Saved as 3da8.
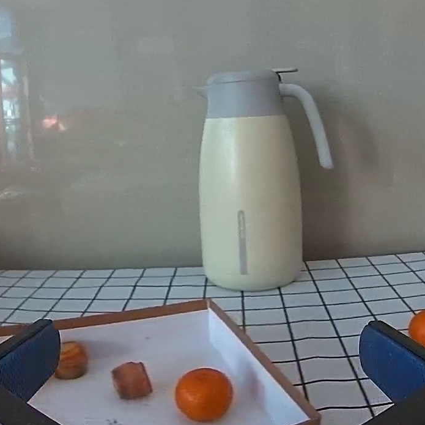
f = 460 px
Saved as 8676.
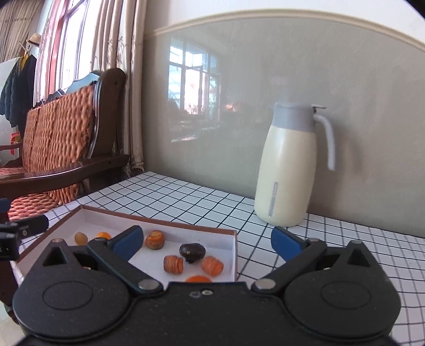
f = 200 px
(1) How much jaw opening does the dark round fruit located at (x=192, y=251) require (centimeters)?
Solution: About 4.2 cm.
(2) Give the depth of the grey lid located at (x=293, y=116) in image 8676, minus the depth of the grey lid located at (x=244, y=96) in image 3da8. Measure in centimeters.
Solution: -18.1 cm.
